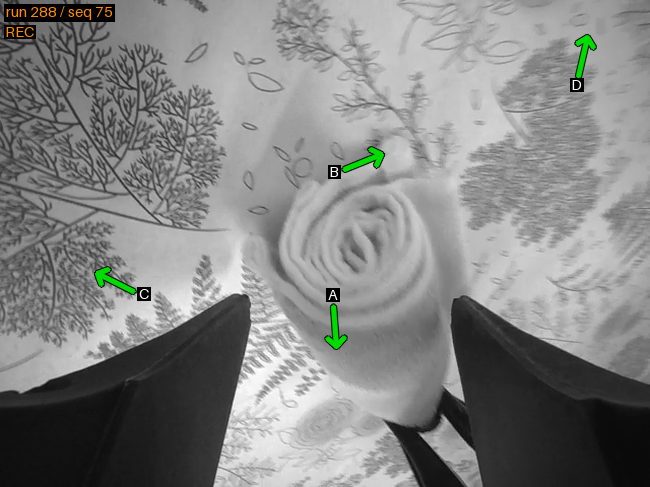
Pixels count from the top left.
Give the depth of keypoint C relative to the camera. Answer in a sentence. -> The distance between the lens and keypoint C is 14.4 centimeters.
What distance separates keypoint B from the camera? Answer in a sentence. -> The distance from the camera to keypoint B comes out to 16.0 centimeters.
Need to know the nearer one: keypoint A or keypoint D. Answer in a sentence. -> Between keypoint D and keypoint A, the nearer to the camera turns out to be keypoint A.
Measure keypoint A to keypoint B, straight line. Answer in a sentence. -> From keypoint A to keypoint B it is 7.0 centimeters.
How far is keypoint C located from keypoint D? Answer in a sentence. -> Measured in 3D, the distance from keypoint C to keypoint D is 21.4 centimeters.
